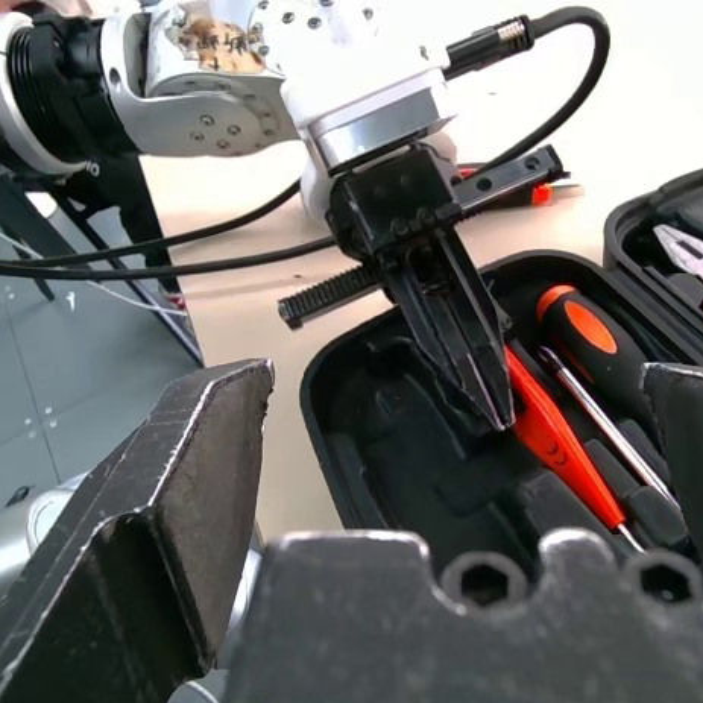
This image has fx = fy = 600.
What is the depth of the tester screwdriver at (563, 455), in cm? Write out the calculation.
Physical size ≈ 1.4 cm
Opposite edges: (547, 467), (581, 444)
Apparent size = sqrt((581 - 547)^2 + (467 - 444)^2) = 41 px
Depth = focal length * physical size / apparent size = 600 * 1.4 / 41 = 20.5 cm
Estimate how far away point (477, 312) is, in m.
0.215
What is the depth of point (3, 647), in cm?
4.8
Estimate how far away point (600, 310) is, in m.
0.245
